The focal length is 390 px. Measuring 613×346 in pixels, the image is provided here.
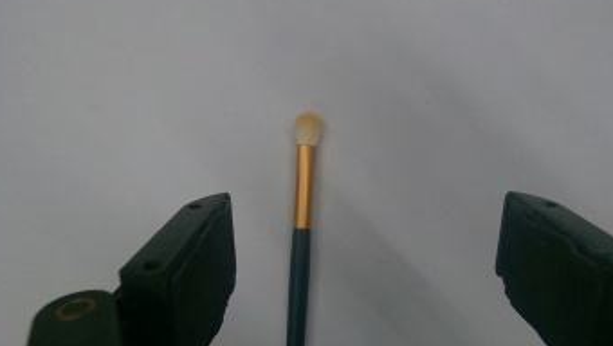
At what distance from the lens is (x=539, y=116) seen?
16.7 centimetres

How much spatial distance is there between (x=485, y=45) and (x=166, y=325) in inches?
6.72

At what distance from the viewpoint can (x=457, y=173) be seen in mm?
165

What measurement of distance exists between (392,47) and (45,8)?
15.8 centimetres

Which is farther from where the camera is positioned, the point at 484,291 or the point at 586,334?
the point at 484,291

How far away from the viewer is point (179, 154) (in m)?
0.174

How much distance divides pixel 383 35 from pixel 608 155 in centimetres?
11.2

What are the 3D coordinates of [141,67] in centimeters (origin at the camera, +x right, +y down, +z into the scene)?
(-7.3, -4.7, 18.1)

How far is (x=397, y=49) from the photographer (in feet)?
0.575

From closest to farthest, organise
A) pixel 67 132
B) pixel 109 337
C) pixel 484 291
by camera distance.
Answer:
pixel 109 337
pixel 484 291
pixel 67 132

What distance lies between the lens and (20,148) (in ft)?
0.585

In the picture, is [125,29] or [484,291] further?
[125,29]

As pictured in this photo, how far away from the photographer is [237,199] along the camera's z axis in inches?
6.67

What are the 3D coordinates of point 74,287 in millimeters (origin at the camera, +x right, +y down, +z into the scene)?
(-97, 48, 168)

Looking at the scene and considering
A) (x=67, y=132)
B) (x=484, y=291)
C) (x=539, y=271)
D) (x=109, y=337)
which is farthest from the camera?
(x=67, y=132)

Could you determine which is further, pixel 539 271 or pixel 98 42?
pixel 98 42

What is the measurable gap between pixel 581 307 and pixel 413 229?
0.316 ft

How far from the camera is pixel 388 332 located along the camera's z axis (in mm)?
157

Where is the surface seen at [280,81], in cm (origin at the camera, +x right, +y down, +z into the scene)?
(-1.1, -4.0, 17.6)

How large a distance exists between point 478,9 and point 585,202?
0.320 ft

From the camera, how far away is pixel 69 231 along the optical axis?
0.172 m

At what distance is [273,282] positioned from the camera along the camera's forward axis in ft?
0.536

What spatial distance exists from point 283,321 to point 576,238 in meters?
0.119
